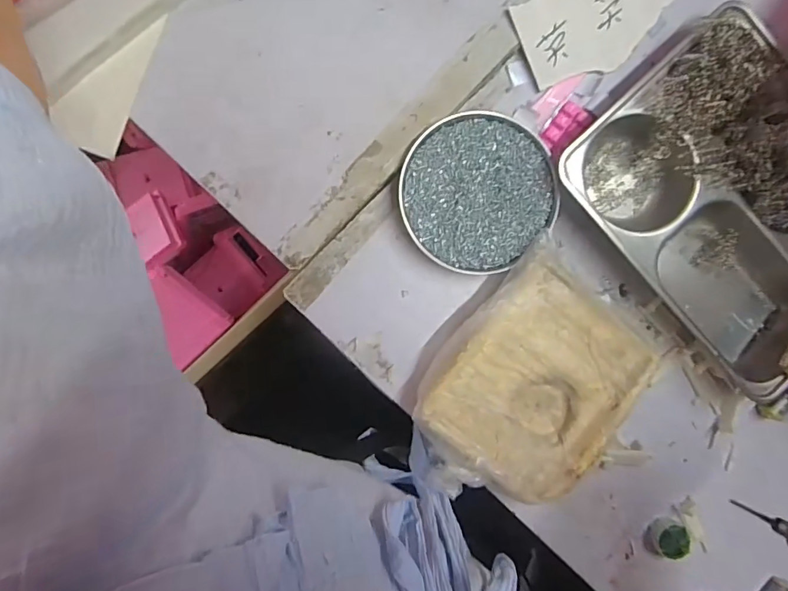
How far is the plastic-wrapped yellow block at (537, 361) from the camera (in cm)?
41.8
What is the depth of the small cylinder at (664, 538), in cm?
44.2
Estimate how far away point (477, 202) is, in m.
0.400
